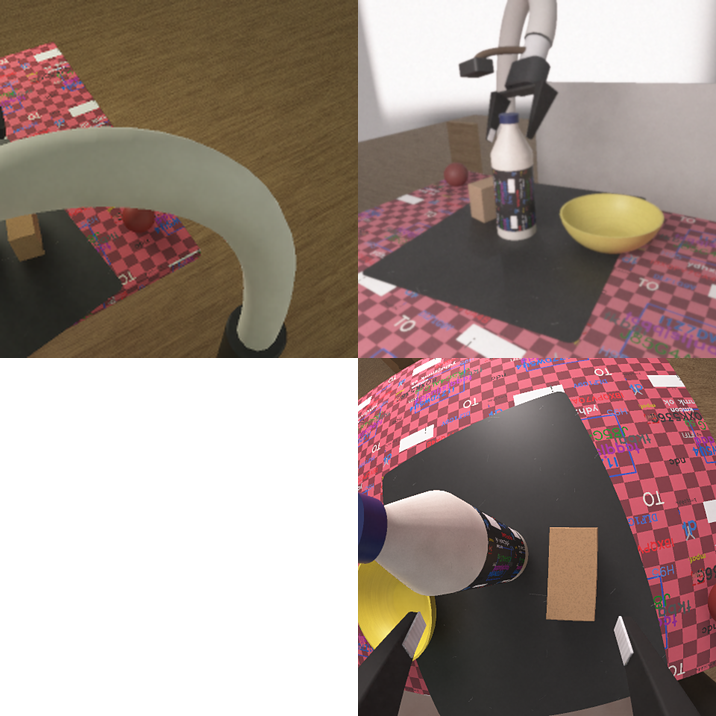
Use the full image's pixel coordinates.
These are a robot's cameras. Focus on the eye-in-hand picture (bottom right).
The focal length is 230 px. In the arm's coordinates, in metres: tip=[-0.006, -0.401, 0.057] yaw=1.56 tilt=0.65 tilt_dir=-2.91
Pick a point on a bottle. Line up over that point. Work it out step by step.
Bottle: at (427, 541)
Going straight down, the gripper lands at: (550, 593)
Error right in the image ≈ -0.039 m
Error up in the image ≈ 0.042 m
Image right, in the arm's axes = (cos(yaw), sin(yaw)) = (cos(1.56), sin(1.56)) = (0.011, 1.000)
Image up, in the arm's axes = (-sin(yaw), cos(yaw)) = (-1.000, 0.011)
Move = error right * image right + error up * image up = -0.039 * (0.011, 1.000) + 0.042 * (-1.000, 0.011) = (-0.042, -0.039) m
Target = tip + move = (-0.006, -0.401) + (-0.042, -0.039) = (-0.048, -0.440) m
Length of the move = sqrt((-0.042)^2 + (-0.039)^2) = 0.057 m
Already lined up (within 0.02 m)? 0.057 >= 0.02, so no
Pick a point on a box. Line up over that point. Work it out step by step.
Box: at (572, 574)
Going straight down, the gripper lands at: (550, 593)
Error right in the image ≈ 0.026 m
Error up in the image ≈ 0.024 m
Image right, in the arm's axes = (cos(yaw), sin(yaw)) = (cos(1.56), sin(1.56)) = (0.011, 1.000)
Image up, in the arm's axes = (-sin(yaw), cos(yaw)) = (-1.000, 0.011)
Move = error right * image right + error up * image up = 0.026 * (0.011, 1.000) + 0.024 * (-1.000, 0.011) = (-0.024, 0.026) m
Target = tip + move = (-0.006, -0.401) + (-0.024, 0.026) = (-0.030, -0.375) m
Length of the move = sqrt((-0.024)^2 + 0.026^2) = 0.035 m
Already lined up (within 0.02 m)? 0.035 >= 0.02, so no
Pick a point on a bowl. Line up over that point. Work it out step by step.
Bowl: at (388, 605)
Going straight down, the gripper lands at: (550, 593)
Error right in the image ≈ -0.243 m
Error up in the image ≈ -0.037 m
Image right, in the arm's axes = (cos(yaw), sin(yaw)) = (cos(1.56), sin(1.56)) = (0.011, 1.000)
Image up, in the arm's axes = (-sin(yaw), cos(yaw)) = (-1.000, 0.011)
Move = error right * image right + error up * image up = -0.243 * (0.011, 1.000) + (-0.037) * (-1.000, 0.011) = (0.034, -0.243) m
Target = tip + move = (-0.006, -0.401) + (0.034, -0.243) = (0.028, -0.644) m
Length of the move = sqrt(0.034^2 + (-0.243)^2) = 0.245 m
Already lined up (within 0.02 m)? 0.245 >= 0.02, so no
